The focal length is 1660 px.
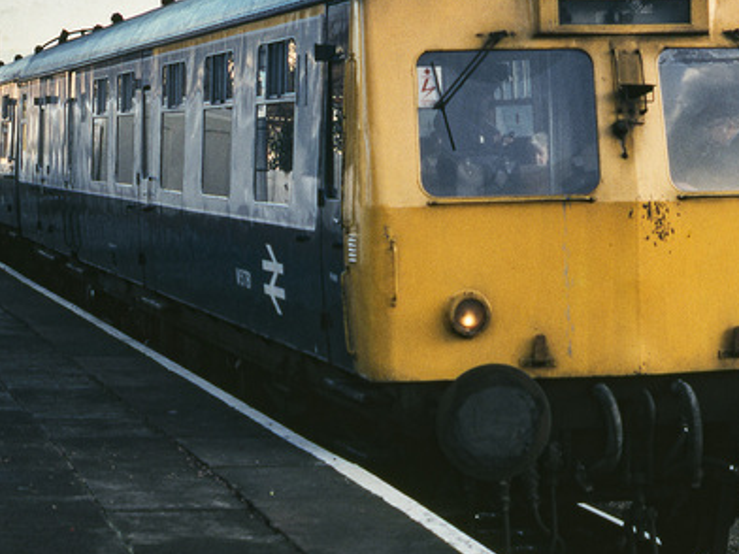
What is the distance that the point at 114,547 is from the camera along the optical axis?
22.2ft

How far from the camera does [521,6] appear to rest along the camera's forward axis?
311 inches

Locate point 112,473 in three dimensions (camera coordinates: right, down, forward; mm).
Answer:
(-1281, 980, 8408)

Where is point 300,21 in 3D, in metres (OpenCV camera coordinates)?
(-0.37, -1.38, 8.97)

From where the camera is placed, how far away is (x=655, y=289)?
7.87m

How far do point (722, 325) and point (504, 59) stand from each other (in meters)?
1.66

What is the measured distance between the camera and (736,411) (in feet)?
26.3

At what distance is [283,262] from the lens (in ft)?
30.4

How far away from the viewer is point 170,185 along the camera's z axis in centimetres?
1249

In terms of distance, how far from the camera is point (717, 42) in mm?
8017

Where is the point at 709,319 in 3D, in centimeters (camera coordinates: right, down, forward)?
(163, 20, 795)

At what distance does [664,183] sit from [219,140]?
12.9 ft

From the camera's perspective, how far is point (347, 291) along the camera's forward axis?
8000 millimetres

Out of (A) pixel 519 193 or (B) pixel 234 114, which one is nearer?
(A) pixel 519 193

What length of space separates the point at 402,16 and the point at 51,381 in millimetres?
5077

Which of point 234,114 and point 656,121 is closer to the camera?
point 656,121

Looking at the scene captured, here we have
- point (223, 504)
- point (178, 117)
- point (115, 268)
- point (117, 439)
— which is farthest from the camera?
point (115, 268)

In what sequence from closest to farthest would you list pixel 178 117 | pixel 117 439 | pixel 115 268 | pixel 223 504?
pixel 223 504, pixel 117 439, pixel 178 117, pixel 115 268

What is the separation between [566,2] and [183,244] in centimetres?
487

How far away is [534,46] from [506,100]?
30 centimetres

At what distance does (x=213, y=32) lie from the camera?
36.6 ft

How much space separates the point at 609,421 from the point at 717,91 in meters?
1.71

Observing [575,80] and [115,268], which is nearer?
[575,80]
